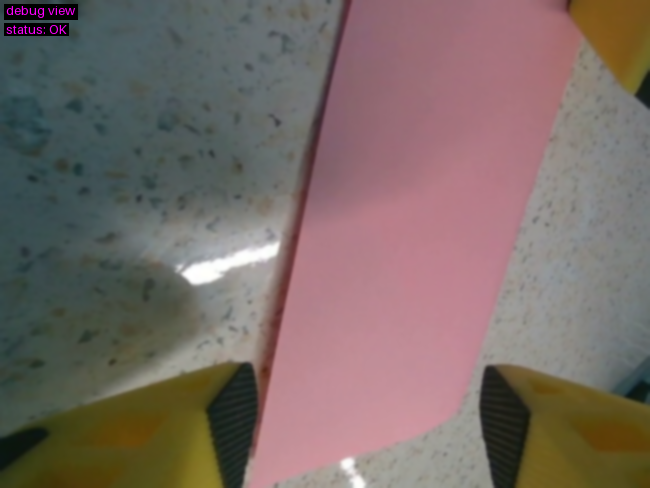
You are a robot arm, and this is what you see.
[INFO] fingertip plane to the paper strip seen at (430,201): 0.056m
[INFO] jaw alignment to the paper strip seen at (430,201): Right by 0.019m and up by 0.017m
